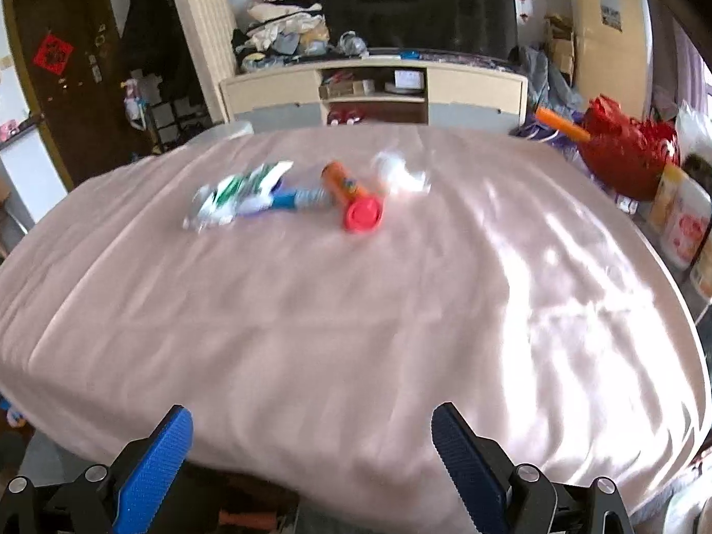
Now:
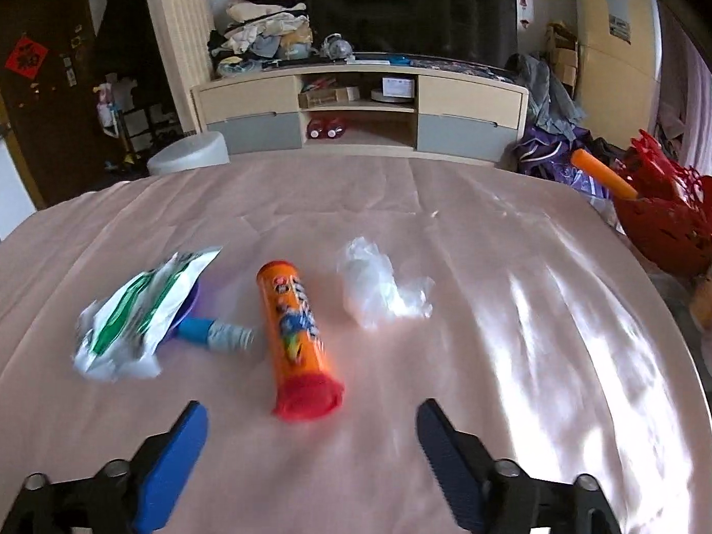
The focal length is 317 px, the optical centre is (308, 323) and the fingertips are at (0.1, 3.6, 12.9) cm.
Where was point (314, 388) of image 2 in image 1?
[366, 201]
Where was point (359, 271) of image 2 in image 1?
[384, 162]
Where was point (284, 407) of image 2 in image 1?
[349, 215]
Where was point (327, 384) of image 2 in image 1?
[374, 201]
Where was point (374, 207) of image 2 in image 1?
[391, 148]
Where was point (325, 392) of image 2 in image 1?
[373, 206]
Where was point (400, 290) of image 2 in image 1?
[410, 173]
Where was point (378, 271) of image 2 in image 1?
[396, 162]
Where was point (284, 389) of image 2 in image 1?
[348, 204]
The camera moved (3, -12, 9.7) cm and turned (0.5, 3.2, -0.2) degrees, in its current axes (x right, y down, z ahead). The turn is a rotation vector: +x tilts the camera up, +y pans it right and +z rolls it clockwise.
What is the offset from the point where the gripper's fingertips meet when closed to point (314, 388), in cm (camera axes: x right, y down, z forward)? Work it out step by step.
Match in image 1: (366, 201)
Lens distortion: too large to triangulate
Estimated depth ≈ 13.7 cm
Right of the camera = (x - centre x) × depth / focal length = (314 - 308) × 13.7 / 317 = 0.3 cm
Down from the camera = (y - centre y) × depth / focal length = (388 - 323) × 13.7 / 317 = 2.8 cm
From the fingertips = (right, down, depth) - fingertips = (0.3, 2.8, 13.7) - (0.1, 3.6, 12.9) = (0.2, -0.8, 0.8) cm
Would the fingertips close on that exact spot? maybe
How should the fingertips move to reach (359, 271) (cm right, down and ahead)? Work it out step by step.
Match in image 1: (384, 162)
Lens distortion: too large to triangulate
Estimated depth ≈ 17.2 cm
Right of the camera = (x - centre x) × depth / focal length = (359 - 308) × 17.2 / 317 = 2.8 cm
Down from the camera = (y - centre y) × depth / focal length = (271 - 323) × 17.2 / 317 = -2.8 cm
From the fingertips = (right, down, depth) - fingertips = (2.8, -2.8, 17.2) - (0.1, 3.6, 12.9) = (2.7, -6.4, 4.3) cm
Would the fingertips close on that exact spot? no
